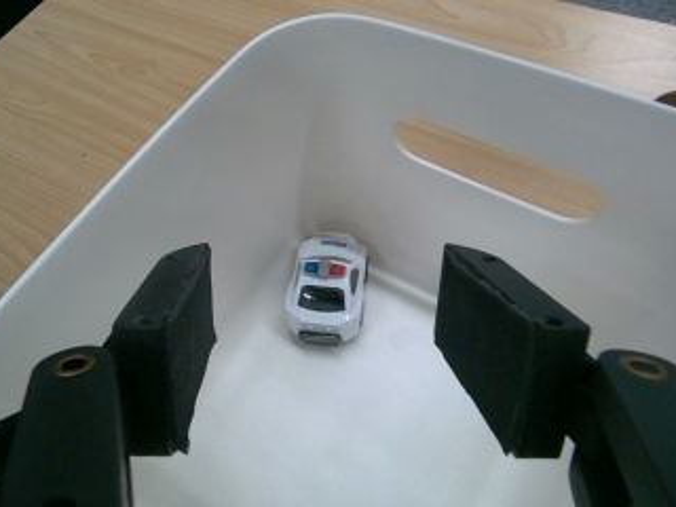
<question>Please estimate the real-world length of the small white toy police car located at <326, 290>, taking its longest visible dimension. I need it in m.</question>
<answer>about 0.062 meters</answer>
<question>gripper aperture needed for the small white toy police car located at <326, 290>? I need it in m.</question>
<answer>about 0.039 meters</answer>
